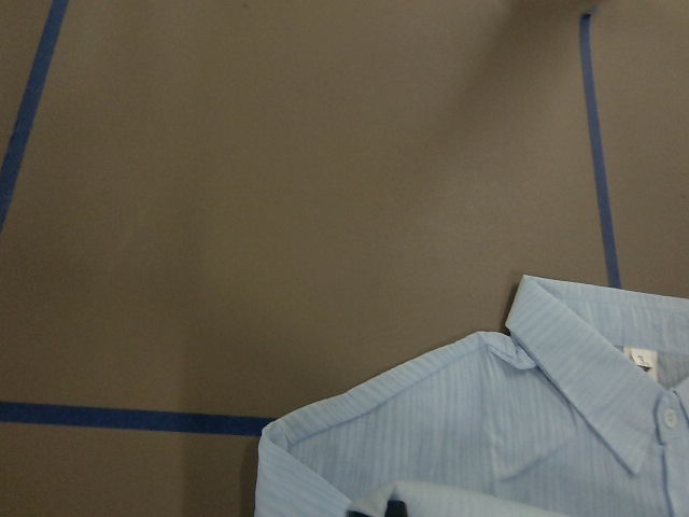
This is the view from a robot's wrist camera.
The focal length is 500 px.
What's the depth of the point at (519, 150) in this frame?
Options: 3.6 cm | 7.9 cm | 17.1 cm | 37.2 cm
37.2 cm
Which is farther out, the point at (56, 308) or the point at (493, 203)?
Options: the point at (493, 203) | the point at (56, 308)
the point at (493, 203)
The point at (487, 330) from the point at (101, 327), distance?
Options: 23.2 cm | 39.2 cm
23.2 cm
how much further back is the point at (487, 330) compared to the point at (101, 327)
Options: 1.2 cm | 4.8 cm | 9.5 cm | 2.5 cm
4.8 cm
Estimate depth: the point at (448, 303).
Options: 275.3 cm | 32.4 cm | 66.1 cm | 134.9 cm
32.4 cm
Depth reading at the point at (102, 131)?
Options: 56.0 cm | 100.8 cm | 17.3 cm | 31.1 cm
31.1 cm
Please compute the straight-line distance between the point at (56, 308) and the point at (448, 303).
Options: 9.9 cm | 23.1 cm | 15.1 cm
23.1 cm
